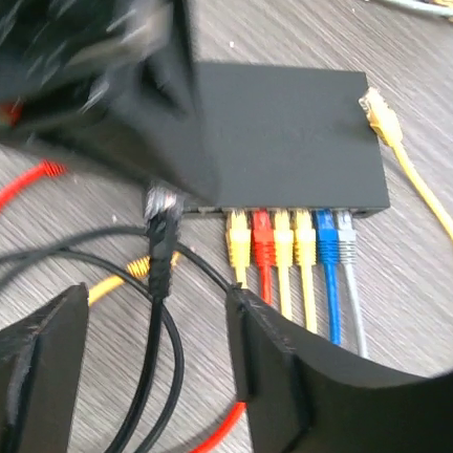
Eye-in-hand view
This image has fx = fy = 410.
The horizontal offset in the image from the tool tip to the yellow plug @ (238, 236) is 1.8 inches to the right.
From the lens, the yellow plug @ (238, 236) is about 9.7 inches away.
